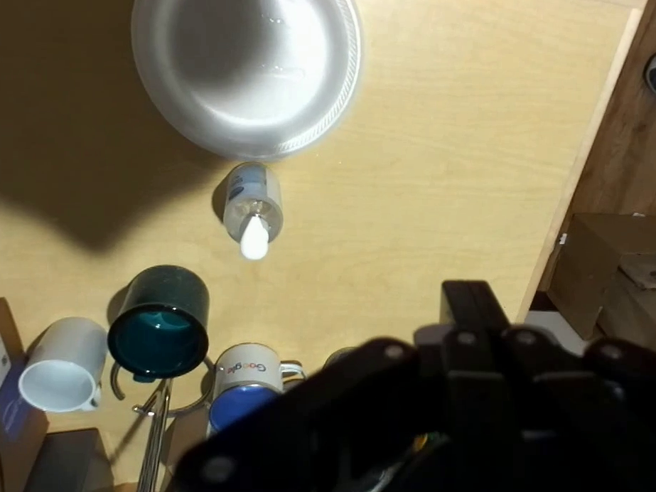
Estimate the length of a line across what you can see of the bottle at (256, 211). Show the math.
Physical size ≈ 5.6 cm
Edge pixels: (224, 211), (281, 211)
Size in pixels = 281 - 224 = 57 px
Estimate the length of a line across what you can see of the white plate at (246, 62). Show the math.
Physical size ≈ 21.6 cm
Edge pixels: (141, 79), (357, 79)
Size in pixels = 357 - 141 = 216 px
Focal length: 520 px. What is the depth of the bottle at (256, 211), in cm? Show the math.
Depth = focal length * physical size / size in pixels = 520 * 5.6 / 57 = 51.1 cm
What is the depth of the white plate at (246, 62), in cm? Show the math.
Depth = focal length * physical size / size in pixels = 520 * 21.6 / 216 = 52.0 cm
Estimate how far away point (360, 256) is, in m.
0.683
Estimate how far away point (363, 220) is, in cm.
65.6
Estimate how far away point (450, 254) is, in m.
0.711
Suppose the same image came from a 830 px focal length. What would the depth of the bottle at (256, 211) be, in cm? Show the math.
Depth = focal length * physical size / size in pixels = 830 * 5.6 / 57 = 81.5 cm
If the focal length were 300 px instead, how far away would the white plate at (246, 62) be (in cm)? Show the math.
Depth = focal length * physical size / size in pixels = 300 * 21.6 / 216 = 30.0 cm
